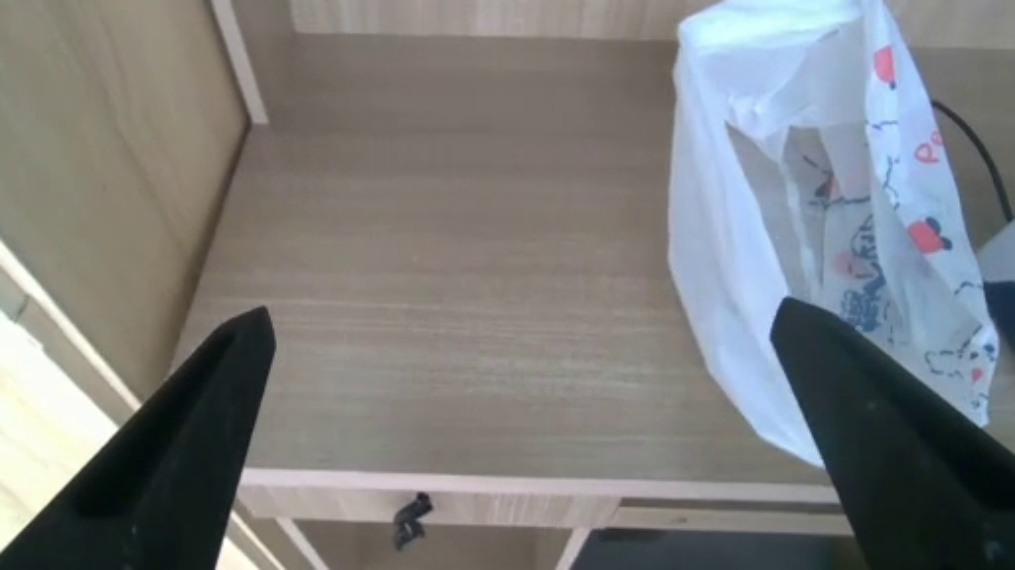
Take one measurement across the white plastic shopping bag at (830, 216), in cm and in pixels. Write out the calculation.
Physical size ≈ 20.1 cm
Edge pixels: (670, 261), (952, 182)
Apparent size = √((952 − 670)² + (261 − 182)²) = 293 px
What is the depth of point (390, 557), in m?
0.939
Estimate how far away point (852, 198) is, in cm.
48.9
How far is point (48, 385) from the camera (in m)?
0.376
